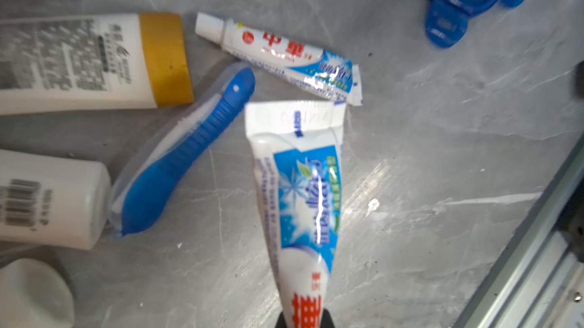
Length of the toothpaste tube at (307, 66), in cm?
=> 10.3cm
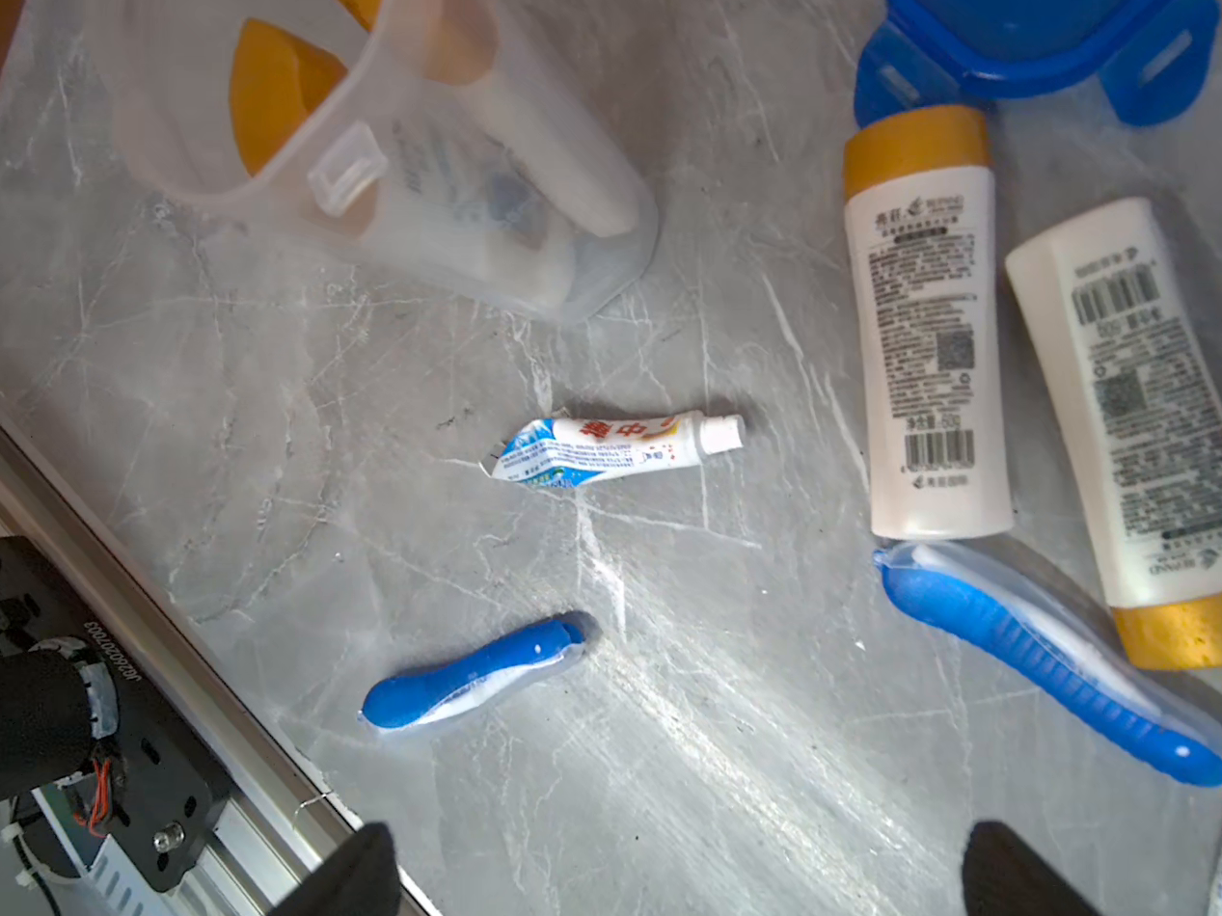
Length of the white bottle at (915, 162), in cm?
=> 11.8cm
